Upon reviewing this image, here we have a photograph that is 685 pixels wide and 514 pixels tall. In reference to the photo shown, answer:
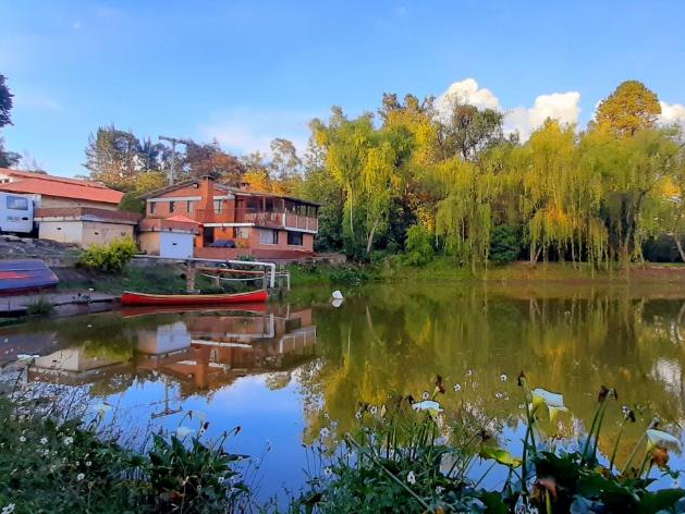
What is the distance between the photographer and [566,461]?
2040 millimetres

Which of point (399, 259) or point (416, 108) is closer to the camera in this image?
point (399, 259)

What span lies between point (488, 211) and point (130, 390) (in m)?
24.4

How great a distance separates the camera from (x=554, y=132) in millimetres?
28765

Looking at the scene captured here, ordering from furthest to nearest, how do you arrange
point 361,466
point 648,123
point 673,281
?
1. point 648,123
2. point 673,281
3. point 361,466

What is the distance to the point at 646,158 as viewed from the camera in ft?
86.4

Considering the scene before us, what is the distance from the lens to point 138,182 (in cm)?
4189

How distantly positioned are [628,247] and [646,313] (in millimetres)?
15465

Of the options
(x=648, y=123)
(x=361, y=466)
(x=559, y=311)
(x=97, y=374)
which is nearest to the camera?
(x=361, y=466)

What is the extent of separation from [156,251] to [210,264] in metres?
2.26

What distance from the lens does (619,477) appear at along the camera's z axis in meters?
2.36

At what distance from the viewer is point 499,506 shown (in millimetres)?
2013

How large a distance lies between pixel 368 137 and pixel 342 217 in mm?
5143

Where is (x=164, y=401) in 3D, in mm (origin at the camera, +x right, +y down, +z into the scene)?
(-1957, 1619, 6558)

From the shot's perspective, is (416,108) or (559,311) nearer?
(559,311)

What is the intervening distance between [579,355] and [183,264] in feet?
52.2

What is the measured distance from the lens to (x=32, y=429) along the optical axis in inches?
151

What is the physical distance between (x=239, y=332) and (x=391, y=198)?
70.8 ft

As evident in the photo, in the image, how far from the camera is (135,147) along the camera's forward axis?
178ft

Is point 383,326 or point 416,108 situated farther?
point 416,108

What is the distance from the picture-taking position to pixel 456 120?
35.4 m

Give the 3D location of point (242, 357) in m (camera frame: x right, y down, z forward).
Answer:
(-1.62, 1.66, 9.49)

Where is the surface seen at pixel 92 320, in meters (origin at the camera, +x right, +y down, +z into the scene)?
(-5.60, 1.44, 13.48)
